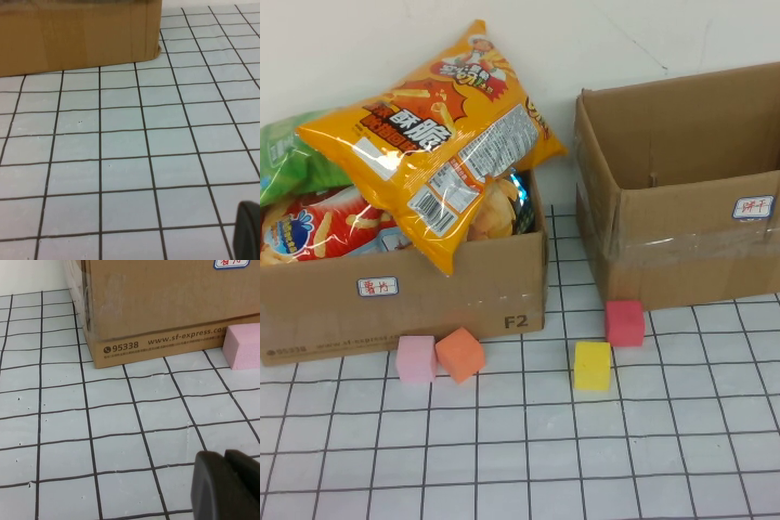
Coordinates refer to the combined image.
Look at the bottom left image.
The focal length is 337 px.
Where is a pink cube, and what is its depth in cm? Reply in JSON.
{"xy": [248, 346], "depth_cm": 35.6}
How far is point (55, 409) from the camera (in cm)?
36.0
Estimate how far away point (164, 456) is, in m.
0.303
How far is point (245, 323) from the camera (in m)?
0.384
